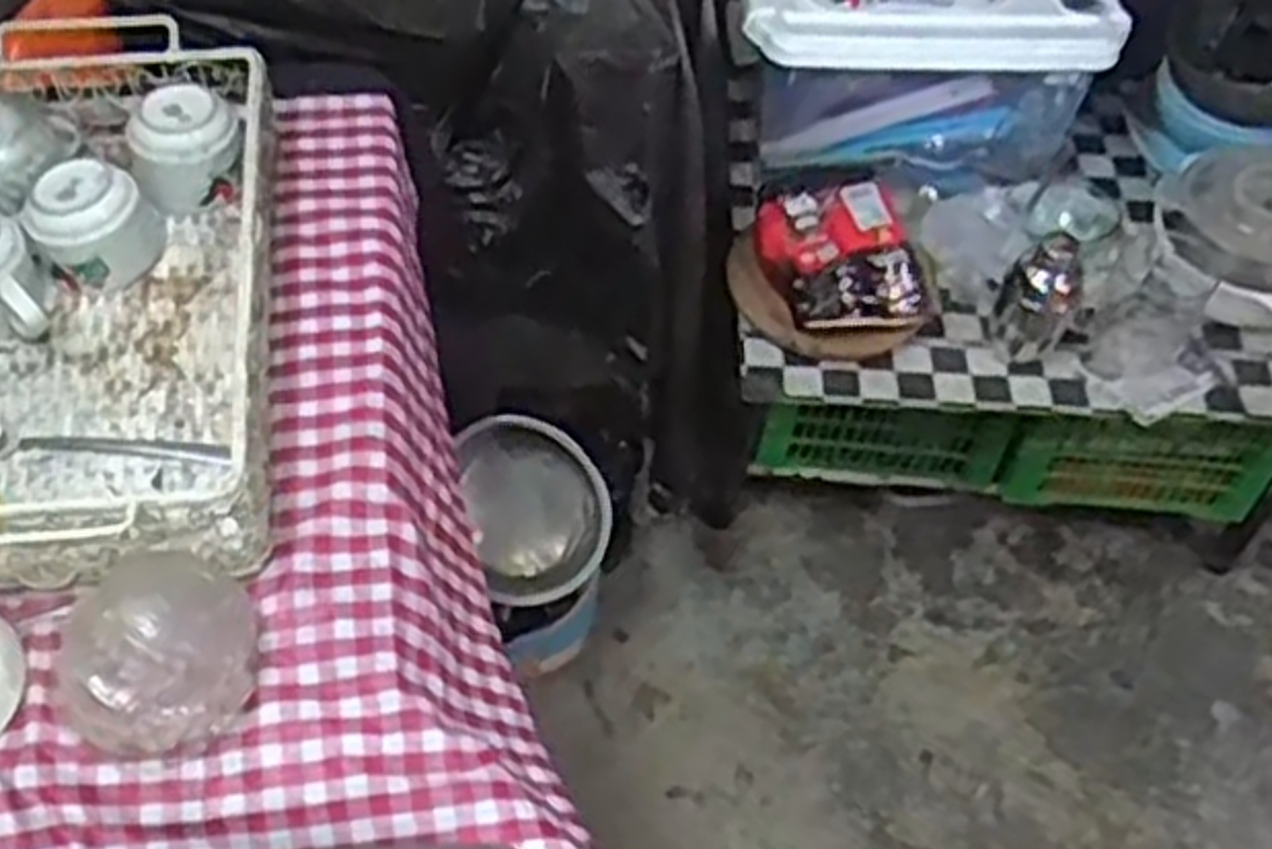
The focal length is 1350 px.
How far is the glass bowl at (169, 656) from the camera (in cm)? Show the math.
Edges: (155, 551), (155, 758)
Physical size ~ 11.6 cm
Size in pixels = 758 - 551 = 207 px
Distance = focal length * physical size / size in pixels = 1350 * 11.6 / 207 = 75.7 cm
